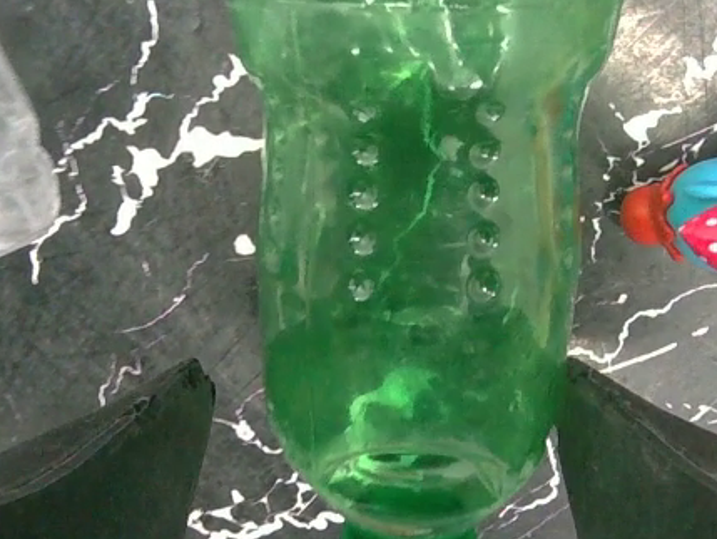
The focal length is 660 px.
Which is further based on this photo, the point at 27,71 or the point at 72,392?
the point at 72,392

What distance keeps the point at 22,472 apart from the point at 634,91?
5.10 inches

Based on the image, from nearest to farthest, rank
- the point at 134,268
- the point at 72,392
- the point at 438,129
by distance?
the point at 438,129 → the point at 134,268 → the point at 72,392

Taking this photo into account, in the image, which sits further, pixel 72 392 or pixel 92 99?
pixel 72 392

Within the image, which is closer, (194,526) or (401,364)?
(401,364)

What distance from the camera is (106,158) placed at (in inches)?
6.58

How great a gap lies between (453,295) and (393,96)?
0.102 ft

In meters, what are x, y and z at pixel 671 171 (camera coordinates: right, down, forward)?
(0.068, -0.021, 0.140)

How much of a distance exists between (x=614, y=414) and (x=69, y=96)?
0.143 m

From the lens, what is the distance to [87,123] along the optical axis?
165mm

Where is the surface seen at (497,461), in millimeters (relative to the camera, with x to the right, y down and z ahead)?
(24, 33, 110)

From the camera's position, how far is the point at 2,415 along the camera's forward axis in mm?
209

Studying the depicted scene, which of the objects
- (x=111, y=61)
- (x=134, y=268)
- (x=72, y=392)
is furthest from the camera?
(x=72, y=392)

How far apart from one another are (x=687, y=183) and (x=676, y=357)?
0.052m

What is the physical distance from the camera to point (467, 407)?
106mm

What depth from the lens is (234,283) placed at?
0.567 feet

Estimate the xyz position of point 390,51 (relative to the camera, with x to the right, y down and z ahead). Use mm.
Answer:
(5, -30, 92)

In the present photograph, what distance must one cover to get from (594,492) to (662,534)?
0.097 ft

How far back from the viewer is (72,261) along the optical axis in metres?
0.181

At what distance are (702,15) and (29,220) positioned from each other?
0.444ft

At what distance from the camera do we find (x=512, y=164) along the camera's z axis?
0.099 m

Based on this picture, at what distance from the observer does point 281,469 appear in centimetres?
19.3

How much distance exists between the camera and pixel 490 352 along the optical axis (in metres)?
0.104
